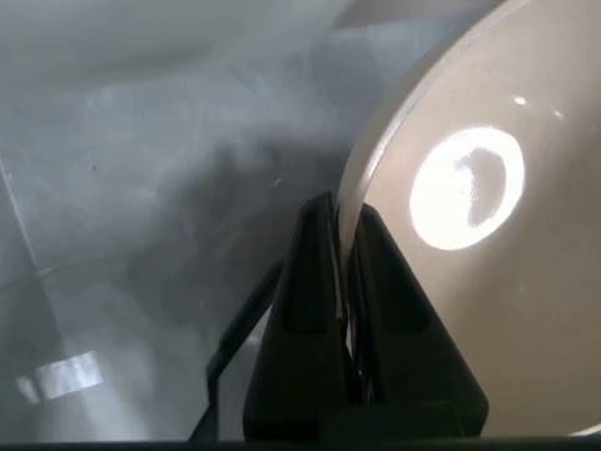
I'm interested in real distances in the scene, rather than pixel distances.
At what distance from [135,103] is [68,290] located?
0.305 meters

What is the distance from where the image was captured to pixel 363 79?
0.652 metres

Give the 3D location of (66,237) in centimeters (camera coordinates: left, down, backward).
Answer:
(35.2, 1.8, -61.7)

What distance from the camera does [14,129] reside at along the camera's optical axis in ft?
1.878

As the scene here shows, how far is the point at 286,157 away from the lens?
654 millimetres

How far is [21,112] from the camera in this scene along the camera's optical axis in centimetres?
57.0

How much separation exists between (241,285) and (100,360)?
0.257 m

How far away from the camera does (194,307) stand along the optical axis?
26.63 inches

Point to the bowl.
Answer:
(560, 226)

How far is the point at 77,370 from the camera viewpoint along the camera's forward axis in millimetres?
659

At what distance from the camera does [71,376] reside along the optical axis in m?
0.650

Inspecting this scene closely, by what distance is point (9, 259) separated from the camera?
561 mm

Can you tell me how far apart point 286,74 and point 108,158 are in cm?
29.5

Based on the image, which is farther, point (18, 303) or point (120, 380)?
point (120, 380)

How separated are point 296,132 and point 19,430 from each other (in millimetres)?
545

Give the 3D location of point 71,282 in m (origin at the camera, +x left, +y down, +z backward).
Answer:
(0.353, 0.088, -0.632)
